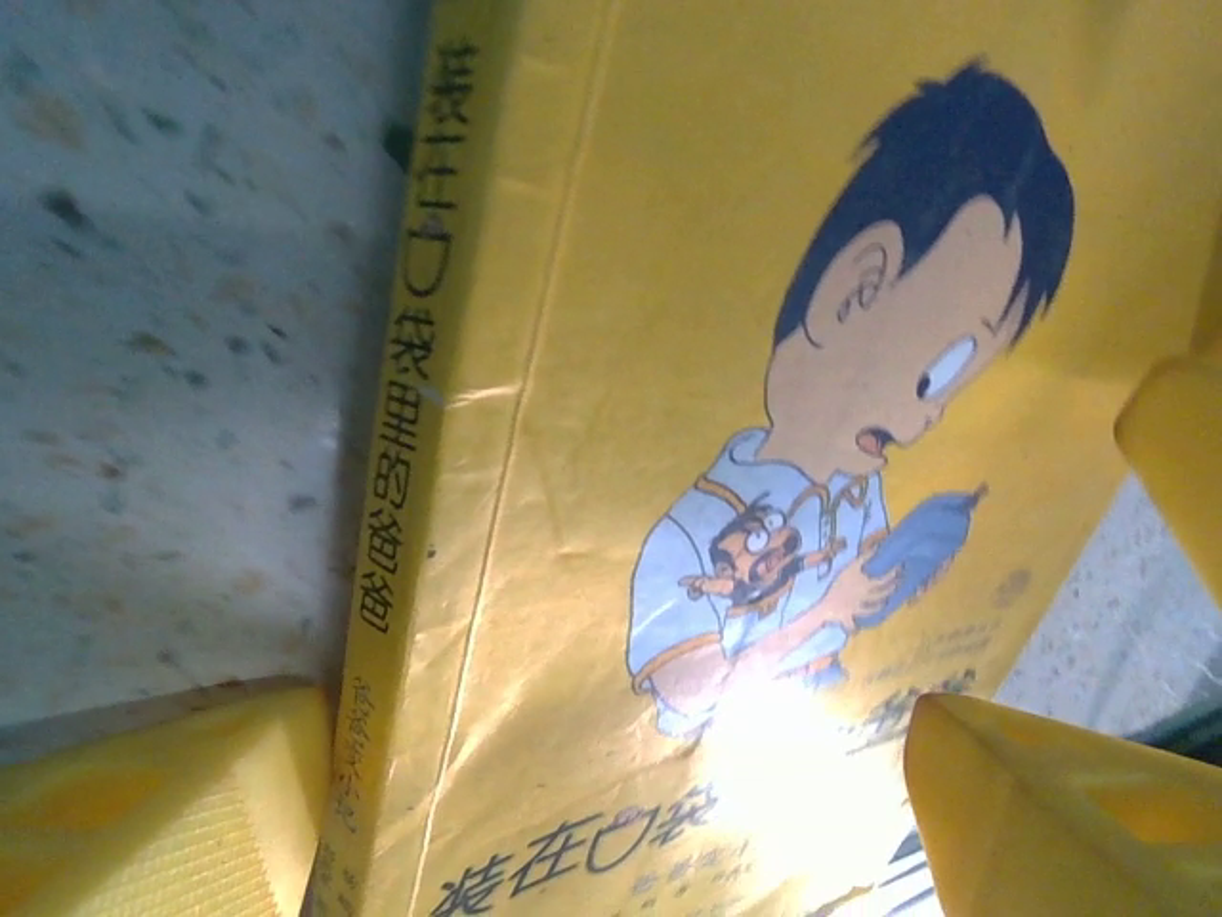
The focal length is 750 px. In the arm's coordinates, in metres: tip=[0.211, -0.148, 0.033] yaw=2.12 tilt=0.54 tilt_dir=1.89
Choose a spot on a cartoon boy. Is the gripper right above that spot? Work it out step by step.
Cartoon boy: at (900, 381)
Going straight down, the gripper lands at: (584, 675)
Offset right in the picture ≈ 0.048 m
Offset up in the picture ≈ 0.033 m
Picture right, in the arm's axes = (cos(yaw), sin(yaw)) = (cos(2.12), sin(2.12)) = (-0.522, 0.853)
Picture up, in the arm's axes = (-sin(yaw), cos(yaw)) = (-0.853, -0.522)
Move = offset right * picture right + offset up * picture up = 0.048 * (-0.522, 0.853) + 0.033 * (-0.853, -0.522) = (-0.053, 0.024) m
Target = tip + move = (0.211, -0.148) + (-0.053, 0.024) = (0.158, -0.124) m
Distance to move = sqrt((-0.053)^2 + 0.024^2) = 0.058 m
Lined up (within 0.02 m)? 0.058 >= 0.02, so no
